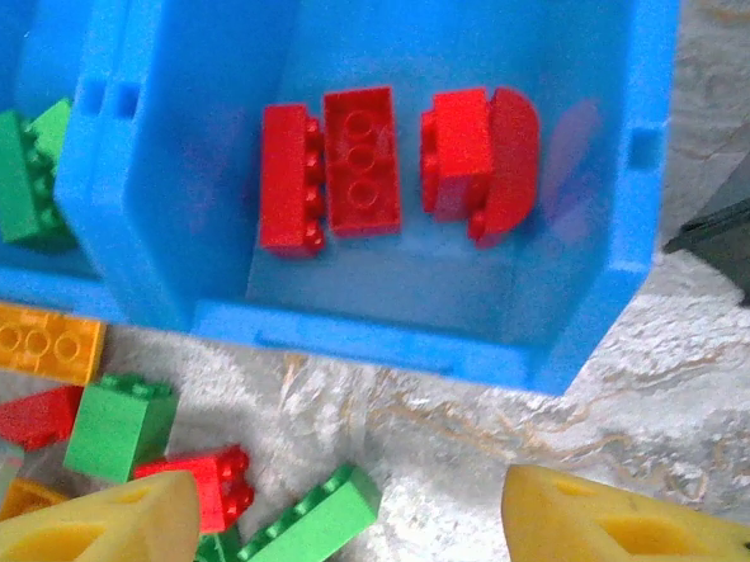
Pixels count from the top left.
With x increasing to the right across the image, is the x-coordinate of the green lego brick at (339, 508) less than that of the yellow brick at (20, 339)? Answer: no
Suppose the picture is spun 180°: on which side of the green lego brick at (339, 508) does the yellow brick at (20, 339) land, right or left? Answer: right
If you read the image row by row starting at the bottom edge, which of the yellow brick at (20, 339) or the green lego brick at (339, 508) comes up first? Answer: the green lego brick
